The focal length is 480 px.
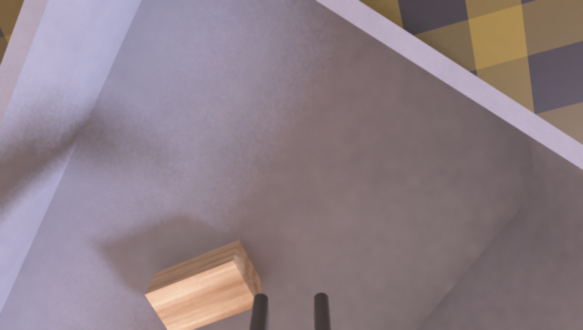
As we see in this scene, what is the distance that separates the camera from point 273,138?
20.6cm

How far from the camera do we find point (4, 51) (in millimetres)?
200

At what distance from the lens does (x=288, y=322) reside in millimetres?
240

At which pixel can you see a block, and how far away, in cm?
(205,288), 21.3 cm

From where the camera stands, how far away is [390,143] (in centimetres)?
20.5

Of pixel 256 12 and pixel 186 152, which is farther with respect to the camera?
pixel 186 152

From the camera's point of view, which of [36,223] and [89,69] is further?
[36,223]

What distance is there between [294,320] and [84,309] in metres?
0.106

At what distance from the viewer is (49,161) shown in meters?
0.187

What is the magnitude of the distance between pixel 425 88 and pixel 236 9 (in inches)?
3.28

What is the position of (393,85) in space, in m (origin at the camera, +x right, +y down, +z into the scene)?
(0.042, -0.033, 0.197)

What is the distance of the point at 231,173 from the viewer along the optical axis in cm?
21.3

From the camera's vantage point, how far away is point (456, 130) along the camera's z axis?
0.664ft

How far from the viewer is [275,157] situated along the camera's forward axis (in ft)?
0.686

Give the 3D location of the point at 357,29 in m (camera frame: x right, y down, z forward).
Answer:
(0.026, -0.054, 0.189)

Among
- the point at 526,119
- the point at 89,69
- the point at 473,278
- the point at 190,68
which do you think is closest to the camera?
the point at 526,119

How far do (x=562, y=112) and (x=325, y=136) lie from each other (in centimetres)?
10.1
